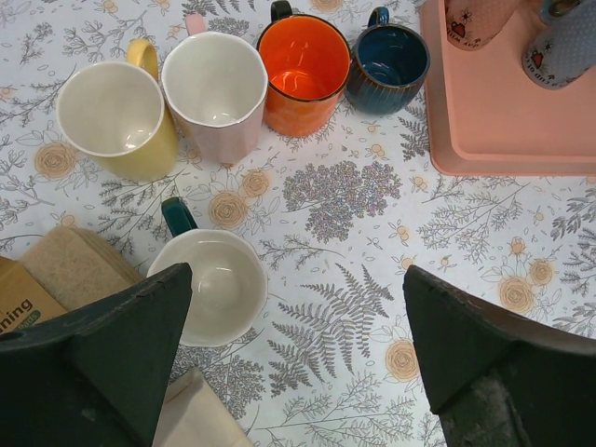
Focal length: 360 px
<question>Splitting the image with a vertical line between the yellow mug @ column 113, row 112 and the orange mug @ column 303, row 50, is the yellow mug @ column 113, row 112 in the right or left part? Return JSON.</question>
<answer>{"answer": "left"}</answer>
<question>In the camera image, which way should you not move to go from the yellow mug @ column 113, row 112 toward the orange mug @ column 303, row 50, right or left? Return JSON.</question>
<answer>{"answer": "left"}</answer>
